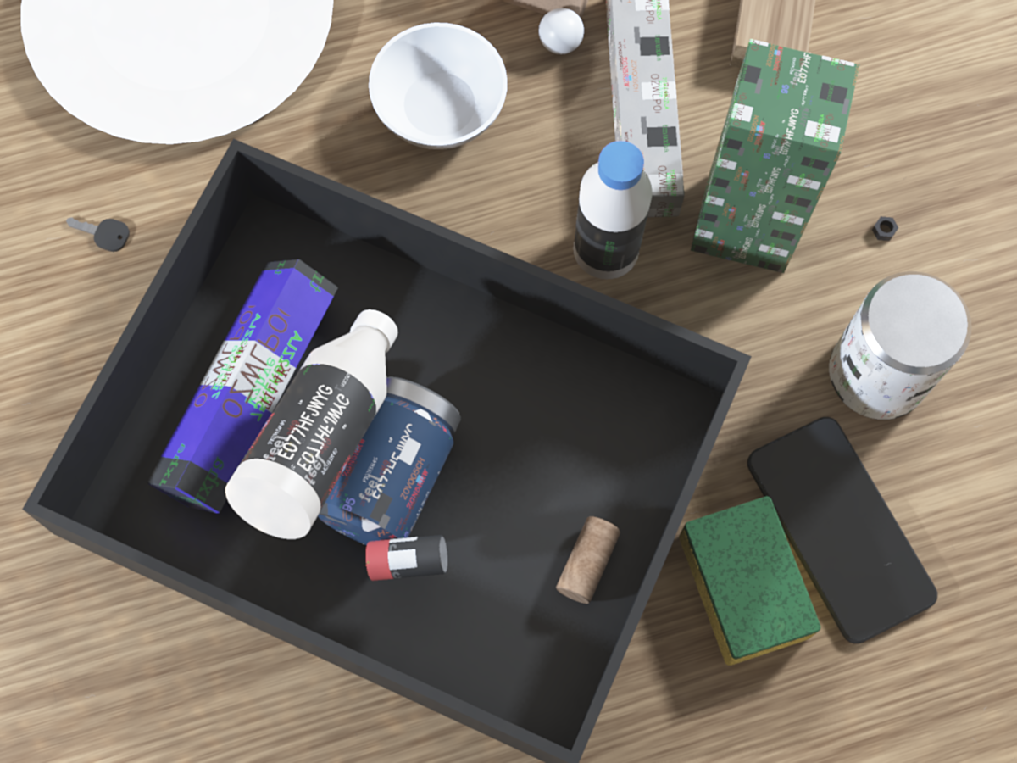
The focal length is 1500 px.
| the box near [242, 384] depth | 104.0 cm |
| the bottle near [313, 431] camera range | 95.2 cm |
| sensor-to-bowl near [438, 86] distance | 117.6 cm |
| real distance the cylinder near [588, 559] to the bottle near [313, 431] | 21.6 cm |
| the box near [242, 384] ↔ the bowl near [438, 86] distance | 29.9 cm |
